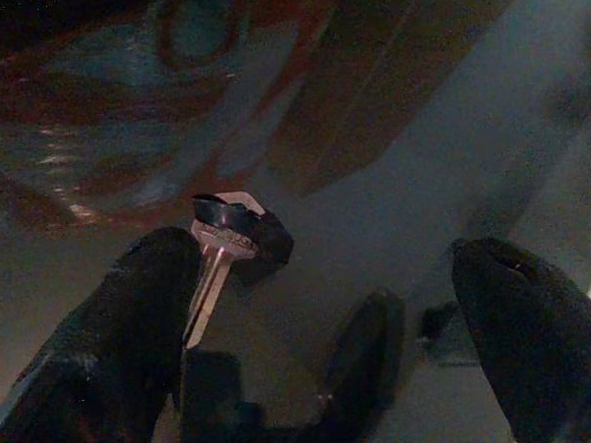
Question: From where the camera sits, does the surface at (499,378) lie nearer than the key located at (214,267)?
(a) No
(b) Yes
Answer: b

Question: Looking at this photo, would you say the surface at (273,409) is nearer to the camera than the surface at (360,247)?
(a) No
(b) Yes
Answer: b

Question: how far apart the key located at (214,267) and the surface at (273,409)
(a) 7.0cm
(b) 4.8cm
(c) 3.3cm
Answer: b

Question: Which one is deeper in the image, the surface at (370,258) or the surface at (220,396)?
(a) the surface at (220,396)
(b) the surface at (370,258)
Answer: b

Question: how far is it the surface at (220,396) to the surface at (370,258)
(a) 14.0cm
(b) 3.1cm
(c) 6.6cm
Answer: c

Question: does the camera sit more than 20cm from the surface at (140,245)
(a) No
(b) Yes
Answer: a

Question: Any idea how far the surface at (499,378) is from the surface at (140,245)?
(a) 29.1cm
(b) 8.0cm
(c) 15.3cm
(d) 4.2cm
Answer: b

